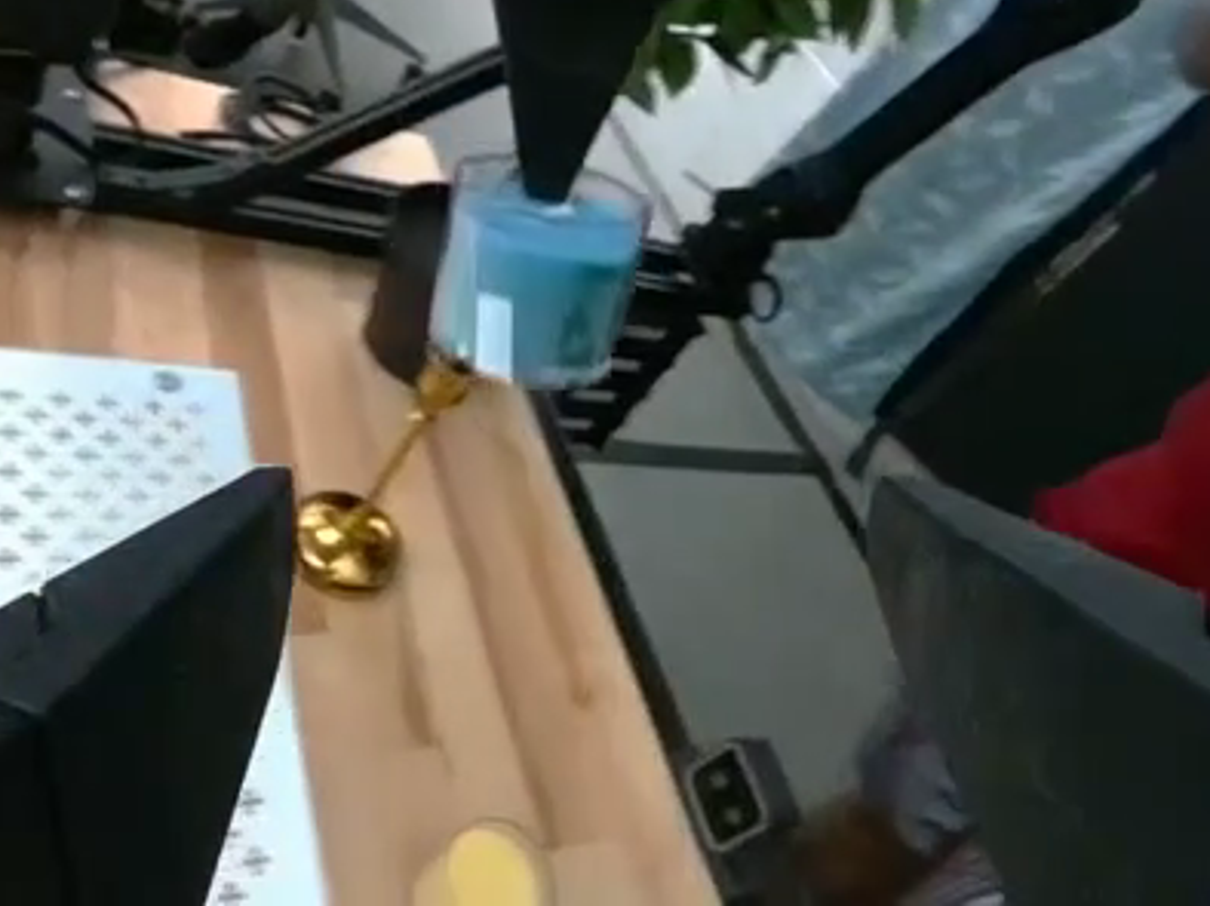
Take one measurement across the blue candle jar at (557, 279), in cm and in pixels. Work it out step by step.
Real span ≈ 4.9 cm
Edge pixels: (441, 255), (630, 295)
Span in pixels = √((630 − 441)² + (295 − 255)²) = 193 px
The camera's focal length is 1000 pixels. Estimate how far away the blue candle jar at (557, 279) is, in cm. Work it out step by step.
Distance = focal length × real span ÷ span in pixels = 1000 × 4.9 ÷ 193 = 25.4 cm
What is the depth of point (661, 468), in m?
2.02
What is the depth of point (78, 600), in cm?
7.5
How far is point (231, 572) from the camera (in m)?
0.09
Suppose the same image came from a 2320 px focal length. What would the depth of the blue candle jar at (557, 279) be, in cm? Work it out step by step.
Distance = focal length × real span ÷ span in pixels = 2320 × 4.9 ÷ 193 = 58.9 cm
